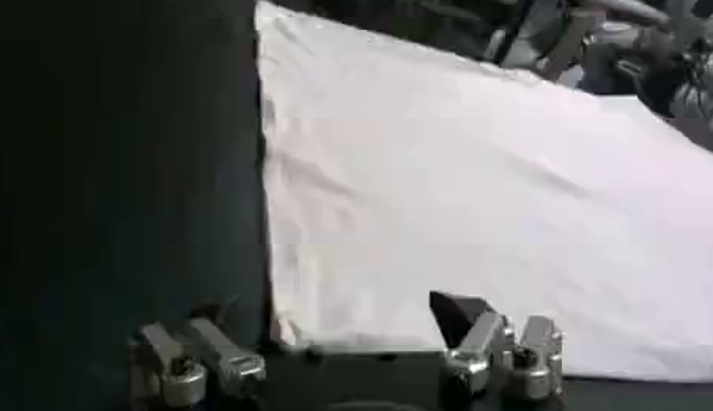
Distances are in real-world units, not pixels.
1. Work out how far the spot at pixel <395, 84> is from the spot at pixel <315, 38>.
0.100 m.
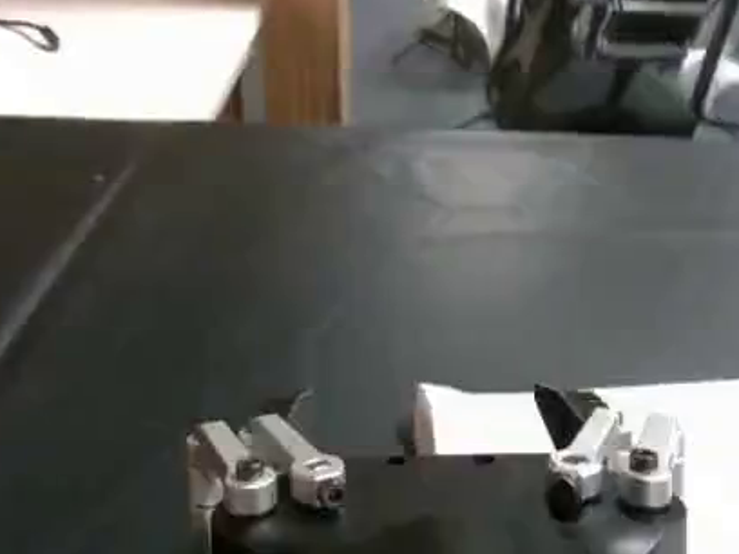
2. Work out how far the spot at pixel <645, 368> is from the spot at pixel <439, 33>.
3.712 m.
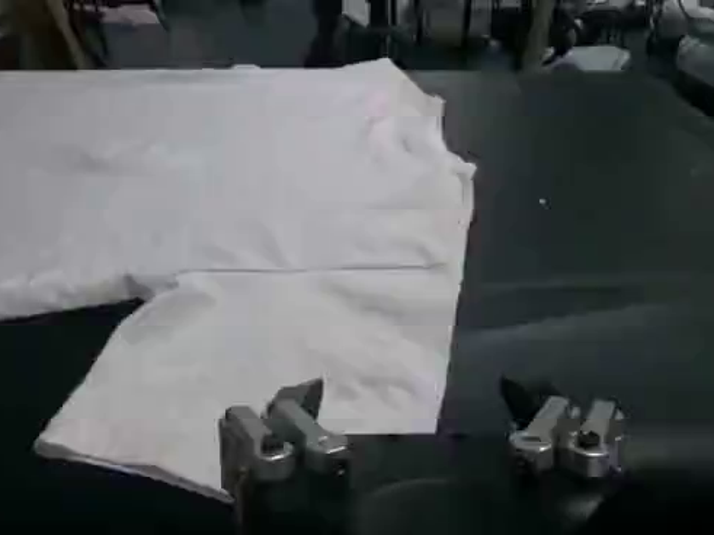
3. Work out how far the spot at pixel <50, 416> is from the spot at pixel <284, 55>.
3.809 m.
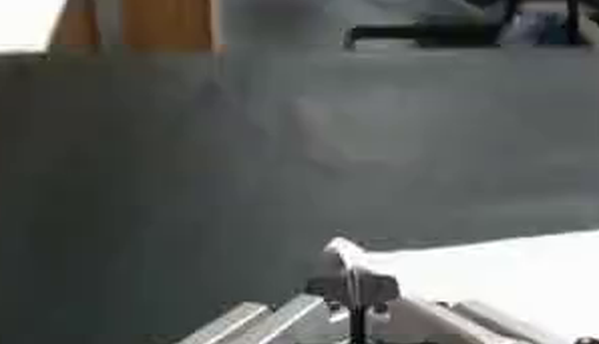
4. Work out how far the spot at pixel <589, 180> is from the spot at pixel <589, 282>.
0.094 m.
